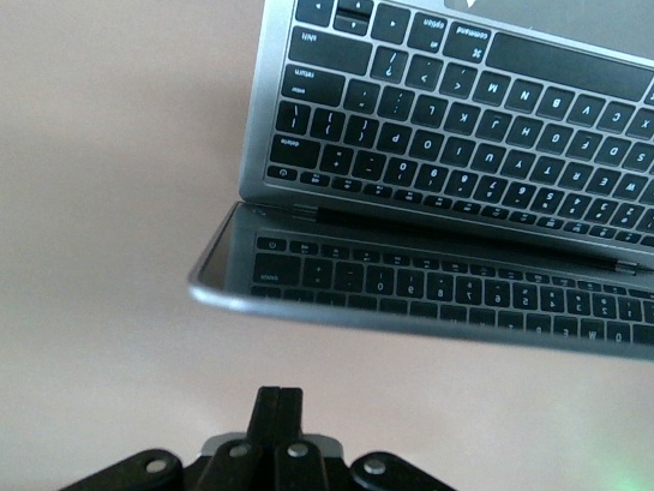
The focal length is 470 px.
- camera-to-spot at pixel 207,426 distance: 37.2 centimeters.
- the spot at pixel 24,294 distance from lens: 29.5 centimeters.
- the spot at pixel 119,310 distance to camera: 30.8 centimeters.
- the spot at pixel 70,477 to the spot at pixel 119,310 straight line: 19.6 centimeters.
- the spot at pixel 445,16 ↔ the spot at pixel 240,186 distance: 13.9 centimeters.
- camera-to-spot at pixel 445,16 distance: 22.6 centimeters.
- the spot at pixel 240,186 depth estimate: 26.6 centimeters.
